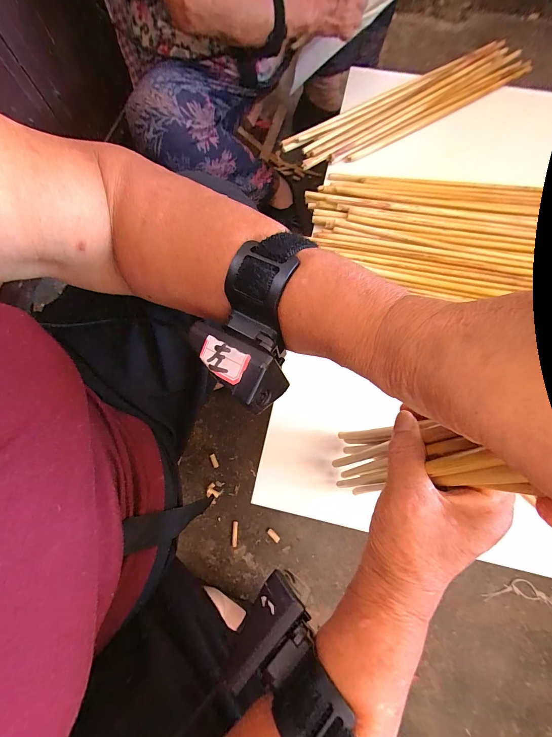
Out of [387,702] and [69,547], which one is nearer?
[387,702]

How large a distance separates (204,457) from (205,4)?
0.704 meters

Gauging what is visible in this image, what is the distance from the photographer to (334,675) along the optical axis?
0.165 metres

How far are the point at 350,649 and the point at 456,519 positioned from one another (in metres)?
0.094

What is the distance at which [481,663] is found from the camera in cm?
52.2

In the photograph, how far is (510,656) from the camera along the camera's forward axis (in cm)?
52.6

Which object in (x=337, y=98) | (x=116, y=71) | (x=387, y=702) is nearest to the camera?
(x=387, y=702)

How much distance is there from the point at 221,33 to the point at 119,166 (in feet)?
1.469

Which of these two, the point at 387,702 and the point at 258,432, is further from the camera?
the point at 258,432

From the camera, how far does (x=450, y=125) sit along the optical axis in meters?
0.618

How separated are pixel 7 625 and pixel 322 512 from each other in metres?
0.348

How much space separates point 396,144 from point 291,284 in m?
0.630

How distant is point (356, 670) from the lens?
16.1 centimetres

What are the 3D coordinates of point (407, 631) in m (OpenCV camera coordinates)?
(0.073, 0.146, 0.166)

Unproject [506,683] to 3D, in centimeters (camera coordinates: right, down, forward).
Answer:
(39.8, 54.2, 51.5)

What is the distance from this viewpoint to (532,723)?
0.501 metres

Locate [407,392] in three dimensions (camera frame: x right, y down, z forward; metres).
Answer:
(0.055, 0.010, 0.125)

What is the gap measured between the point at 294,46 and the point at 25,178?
63.3 cm

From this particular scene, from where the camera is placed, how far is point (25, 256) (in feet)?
0.574

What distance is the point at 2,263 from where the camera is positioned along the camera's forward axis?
0.562 feet

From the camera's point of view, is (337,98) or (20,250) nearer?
(20,250)

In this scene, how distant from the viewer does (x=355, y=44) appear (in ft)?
2.029

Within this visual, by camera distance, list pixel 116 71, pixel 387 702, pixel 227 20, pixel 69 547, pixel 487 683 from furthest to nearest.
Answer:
pixel 116 71 > pixel 487 683 > pixel 227 20 > pixel 69 547 > pixel 387 702
